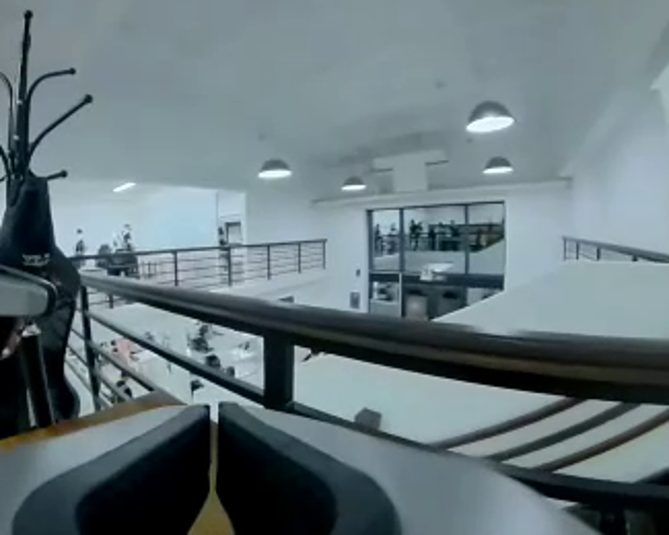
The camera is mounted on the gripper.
The picture puts the black coat stand seen at (23, 171) at a depth of 0.44 m.
The straight-line distance between the black coat stand seen at (23, 171) and the spot at (383, 221) is 7.82 m.
Seen from the camera, the spot at (466, 60) lies at a depth of 3.87 m.
Seen from the camera, the spot at (215, 19) lies at a depth of 2.58 m.
Straight-line distance, the spot at (50, 42) to the spot at (215, 19): 1.89 m.
The distance between the lens and the spot at (383, 221) is 7.97 m.
